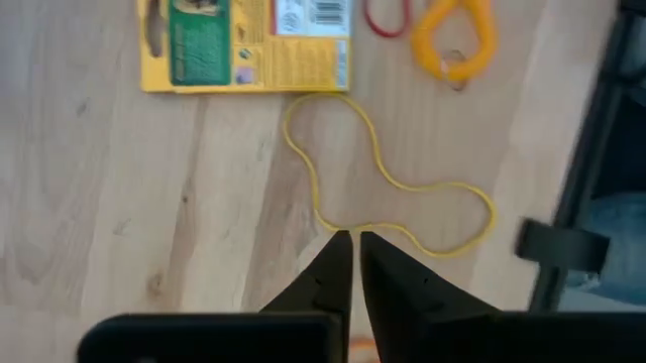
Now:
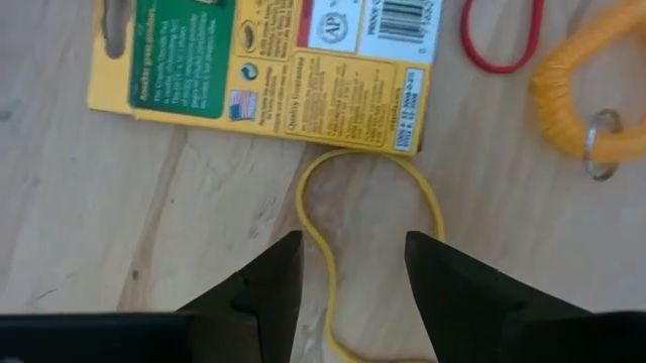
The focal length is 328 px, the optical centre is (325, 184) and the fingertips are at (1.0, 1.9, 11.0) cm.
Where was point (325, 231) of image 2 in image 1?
[305, 149]
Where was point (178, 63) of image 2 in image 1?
[199, 54]
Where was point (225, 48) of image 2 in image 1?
[227, 42]
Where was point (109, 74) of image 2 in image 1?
[154, 67]
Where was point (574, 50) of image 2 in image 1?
[430, 18]
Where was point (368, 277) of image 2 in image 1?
[337, 174]
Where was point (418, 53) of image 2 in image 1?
[341, 31]
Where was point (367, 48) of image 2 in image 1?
[312, 31]
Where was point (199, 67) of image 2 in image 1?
[213, 55]
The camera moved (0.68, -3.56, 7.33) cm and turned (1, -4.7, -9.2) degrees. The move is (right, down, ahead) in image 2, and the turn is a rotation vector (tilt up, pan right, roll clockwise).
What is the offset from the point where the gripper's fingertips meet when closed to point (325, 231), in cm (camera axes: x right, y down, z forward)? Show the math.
Match in image 1: (305, 149)
Lens distortion: small
Without the rotation = (305, 149) rotated by (-1, 4.7, 9.2) degrees = (337, 154)
Shift in y = 154 - 231 = -77 px
Pixels from centre = 154 - 184 = -30 px
Depth = (focal length × move down - pixels from centre × move ahead) / shift = (328 × (-3.56) - (-30) × 7.33) / (-77) = (-1167.68 - (-219.9)) / (-77) = -947.78 / (-77) = 12.3 cm
Right of the camera = (x - centre x) × depth / focal length = (325 - 325) × 12.3 / 328 = 0.0 cm
Down from the camera = (y - centre y) × depth / focal length = (231 - 184) × 12.3 / 328 = 1.8 cm
Offset = (right, down, depth) - fingertips = (0.0, 1.8, 12.3) - (1.0, 1.9, 11.0) = (-1.0, -0.1, 1.3) cm
Between the fingers? maybe
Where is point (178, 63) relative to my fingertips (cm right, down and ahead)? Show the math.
Match in image 1: (199, 54)
Lens distortion: small
Without the rotation = (199, 54) rotated by (-1, 4.7, 9.2) degrees = (251, 48)
Shift in x = 251 - 178 = 73 px
Pixels from centre = 251 - 325 = -74 px
Depth = (focal length × move right - pixels from centre × move ahead) / shift = (328 × 0.68 - (-74) × 7.33) / 73 = (223.04 - (-542.42)) / 73 = 765.46 / 73 = 10.5 cm
Right of the camera = (x - centre x) × depth / focal length = (178 - 325) × 10.5 / 328 = -4.7 cm
Down from the camera = (y - centre y) × depth / focal length = (63 - 184) × 10.5 / 328 = -3.9 cm
Offset = (right, down, depth) - fingertips = (-4.7, -3.9, 10.5) - (1.0, 1.9, 11.0) = (-5.7, -5.8, -0.5) cm
Between the fingers? no
